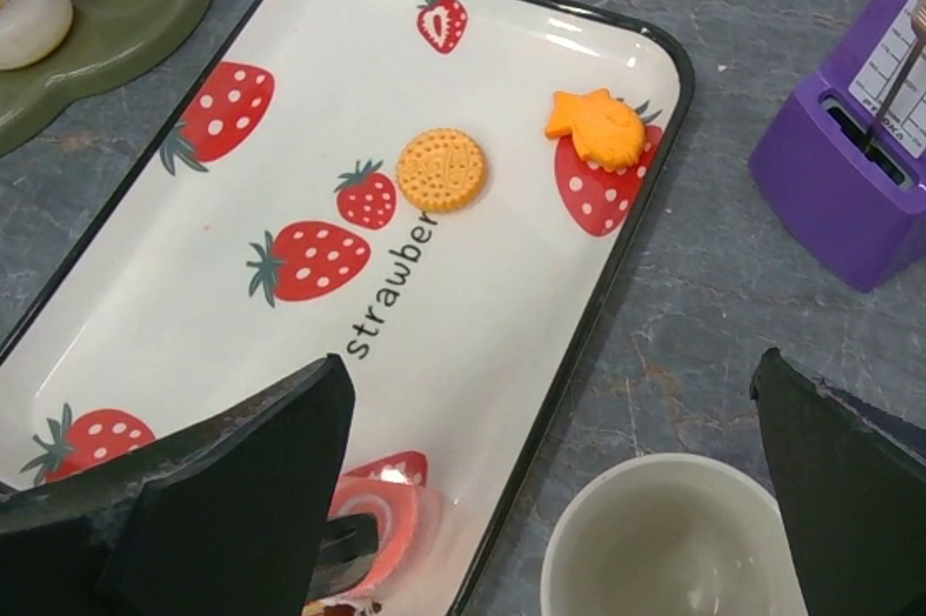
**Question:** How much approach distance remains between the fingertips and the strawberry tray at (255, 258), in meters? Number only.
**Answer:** 0.170

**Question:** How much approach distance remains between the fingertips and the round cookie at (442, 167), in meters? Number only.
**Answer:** 0.207

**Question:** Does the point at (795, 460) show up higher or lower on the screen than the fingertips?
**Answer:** lower

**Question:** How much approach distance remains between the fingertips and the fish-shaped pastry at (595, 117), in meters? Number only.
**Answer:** 0.225

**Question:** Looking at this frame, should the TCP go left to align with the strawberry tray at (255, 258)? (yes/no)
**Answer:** yes

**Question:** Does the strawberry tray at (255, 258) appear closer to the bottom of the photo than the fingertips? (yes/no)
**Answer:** no

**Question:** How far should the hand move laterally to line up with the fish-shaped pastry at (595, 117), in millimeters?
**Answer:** 20 to the right

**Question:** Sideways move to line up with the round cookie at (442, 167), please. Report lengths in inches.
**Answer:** 2.4 to the left

